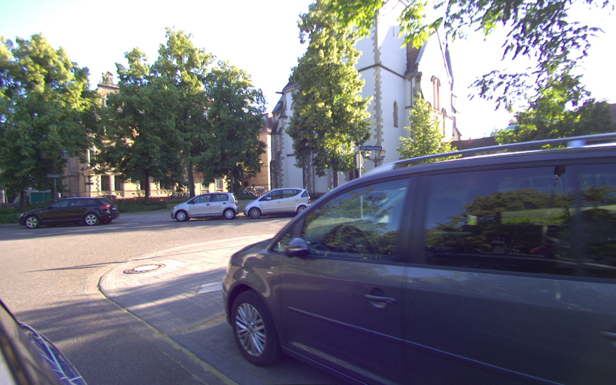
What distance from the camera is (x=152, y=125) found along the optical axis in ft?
78.3

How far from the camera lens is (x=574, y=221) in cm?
164

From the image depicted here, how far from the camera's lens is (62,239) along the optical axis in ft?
36.7

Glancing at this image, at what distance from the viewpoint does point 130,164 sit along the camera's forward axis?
74.9 feet

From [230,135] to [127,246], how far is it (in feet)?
44.4

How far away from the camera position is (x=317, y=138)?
2447 centimetres

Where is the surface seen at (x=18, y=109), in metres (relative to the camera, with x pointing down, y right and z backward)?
(-4.96, -17.79, -19.98)

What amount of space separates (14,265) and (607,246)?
32.3 ft

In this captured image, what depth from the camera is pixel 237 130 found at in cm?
2259

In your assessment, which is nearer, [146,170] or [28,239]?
[28,239]

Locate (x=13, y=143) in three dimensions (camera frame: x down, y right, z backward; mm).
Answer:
(-2674, -16684, -18431)

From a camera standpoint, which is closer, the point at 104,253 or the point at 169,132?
the point at 104,253

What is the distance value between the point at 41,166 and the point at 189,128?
20.3 m

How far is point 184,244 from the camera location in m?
10.1

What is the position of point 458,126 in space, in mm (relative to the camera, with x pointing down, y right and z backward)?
(-10485, 25739, -53159)

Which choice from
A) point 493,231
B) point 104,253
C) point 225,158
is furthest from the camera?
point 225,158

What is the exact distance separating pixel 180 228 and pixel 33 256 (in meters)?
5.61

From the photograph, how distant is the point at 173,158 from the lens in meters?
26.0

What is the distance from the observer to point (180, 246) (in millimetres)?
9777

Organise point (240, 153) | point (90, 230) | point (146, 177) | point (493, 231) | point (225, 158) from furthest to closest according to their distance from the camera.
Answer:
point (146, 177) → point (225, 158) → point (240, 153) → point (90, 230) → point (493, 231)

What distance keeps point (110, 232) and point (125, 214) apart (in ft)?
34.7

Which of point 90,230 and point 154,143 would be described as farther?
point 154,143

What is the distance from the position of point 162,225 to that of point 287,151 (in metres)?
21.6
